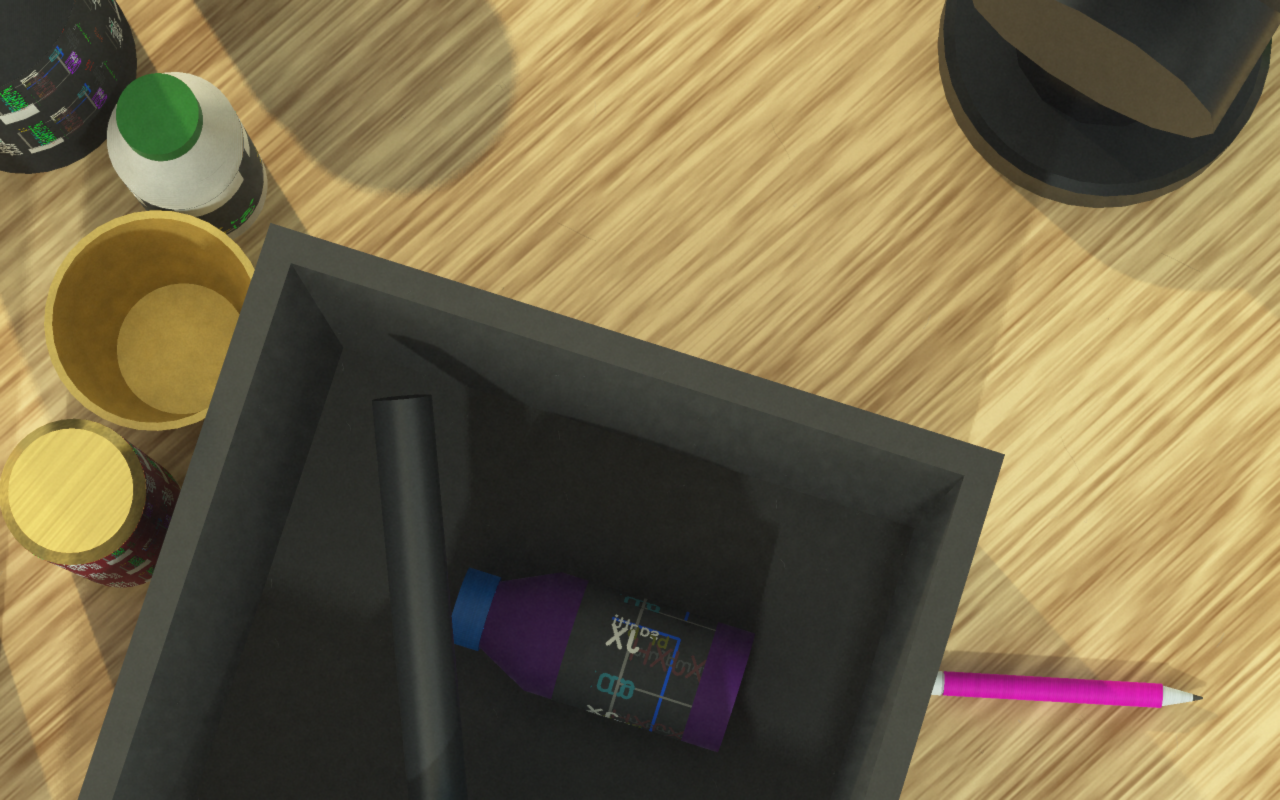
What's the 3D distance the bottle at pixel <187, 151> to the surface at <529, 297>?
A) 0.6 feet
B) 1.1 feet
A)

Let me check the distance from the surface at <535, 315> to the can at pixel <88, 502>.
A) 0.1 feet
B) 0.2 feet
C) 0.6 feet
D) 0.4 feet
C)

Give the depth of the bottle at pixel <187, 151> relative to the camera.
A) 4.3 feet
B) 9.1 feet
A)

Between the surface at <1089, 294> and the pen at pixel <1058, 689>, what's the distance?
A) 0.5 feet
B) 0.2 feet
A)

